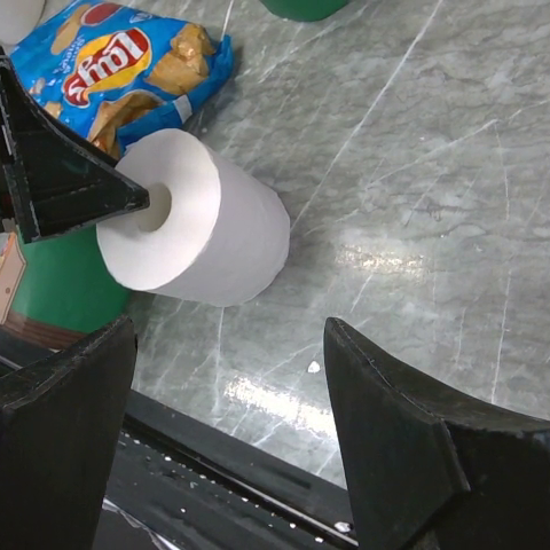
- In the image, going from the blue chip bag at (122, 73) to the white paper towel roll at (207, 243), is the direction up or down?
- Down.
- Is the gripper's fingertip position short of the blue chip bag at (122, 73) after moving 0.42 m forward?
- No.
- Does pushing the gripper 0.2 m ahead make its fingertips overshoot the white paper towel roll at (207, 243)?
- Yes.
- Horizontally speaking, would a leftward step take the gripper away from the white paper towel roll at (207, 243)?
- No.
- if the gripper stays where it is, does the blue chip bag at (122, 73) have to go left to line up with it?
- No.
